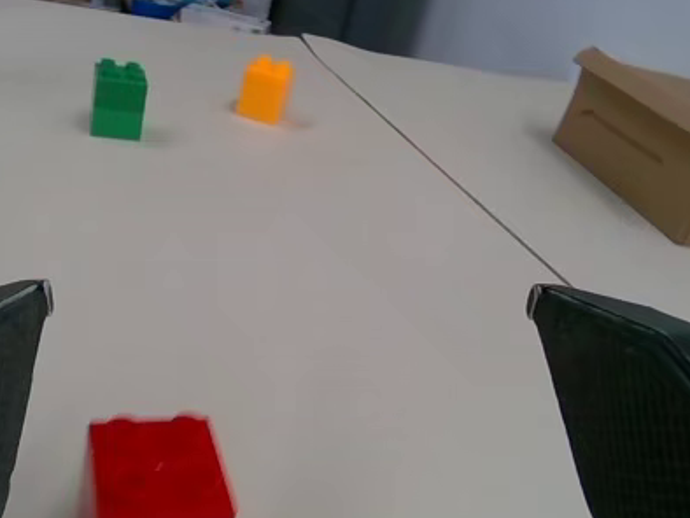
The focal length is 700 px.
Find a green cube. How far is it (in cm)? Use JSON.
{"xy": [119, 84], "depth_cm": 41.1}
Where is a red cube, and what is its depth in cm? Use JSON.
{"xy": [158, 506], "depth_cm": 15.4}
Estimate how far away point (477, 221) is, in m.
0.431
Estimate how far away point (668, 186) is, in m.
0.493
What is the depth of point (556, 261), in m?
0.405
